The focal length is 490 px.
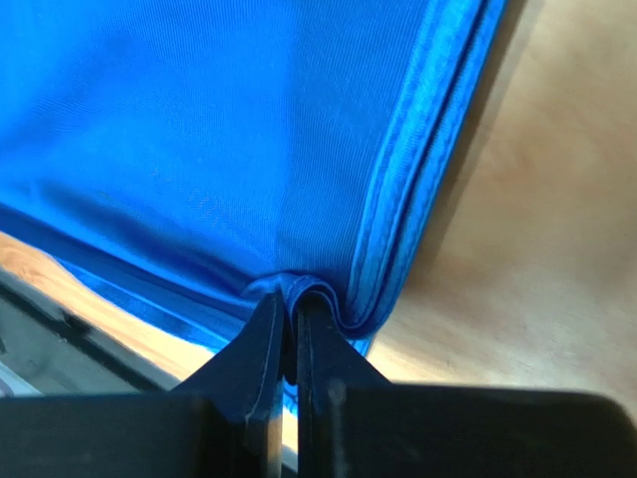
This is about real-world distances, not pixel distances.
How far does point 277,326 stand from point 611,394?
0.079 metres

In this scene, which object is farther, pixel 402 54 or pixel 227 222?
pixel 227 222

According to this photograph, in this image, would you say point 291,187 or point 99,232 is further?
point 99,232

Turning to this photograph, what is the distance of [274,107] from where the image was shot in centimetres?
11.8

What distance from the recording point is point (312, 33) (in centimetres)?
10.3

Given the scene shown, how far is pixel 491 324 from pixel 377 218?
0.127ft

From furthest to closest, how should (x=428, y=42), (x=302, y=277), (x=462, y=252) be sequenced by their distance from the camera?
1. (x=302, y=277)
2. (x=462, y=252)
3. (x=428, y=42)

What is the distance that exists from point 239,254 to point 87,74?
0.235 feet

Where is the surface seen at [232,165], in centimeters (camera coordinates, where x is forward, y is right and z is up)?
(13.6, -2.4, 2.0)

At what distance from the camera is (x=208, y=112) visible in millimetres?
130

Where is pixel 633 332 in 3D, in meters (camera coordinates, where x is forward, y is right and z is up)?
(0.105, 0.066, -0.020)

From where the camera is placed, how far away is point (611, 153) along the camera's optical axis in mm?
89

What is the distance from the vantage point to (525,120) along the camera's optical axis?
0.093 metres

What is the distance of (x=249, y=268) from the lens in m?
0.155

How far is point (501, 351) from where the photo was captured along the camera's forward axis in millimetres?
126

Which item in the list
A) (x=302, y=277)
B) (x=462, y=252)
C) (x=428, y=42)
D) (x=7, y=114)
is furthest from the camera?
(x=7, y=114)

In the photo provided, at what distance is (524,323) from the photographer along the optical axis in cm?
11.8

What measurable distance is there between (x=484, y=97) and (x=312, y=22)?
0.125ft

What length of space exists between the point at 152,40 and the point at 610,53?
0.336 ft

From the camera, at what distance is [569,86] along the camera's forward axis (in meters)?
0.086

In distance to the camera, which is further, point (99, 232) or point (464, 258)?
point (99, 232)

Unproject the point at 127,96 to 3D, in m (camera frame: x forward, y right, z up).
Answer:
(0.142, -0.057, 0.042)

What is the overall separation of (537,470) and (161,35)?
0.125m
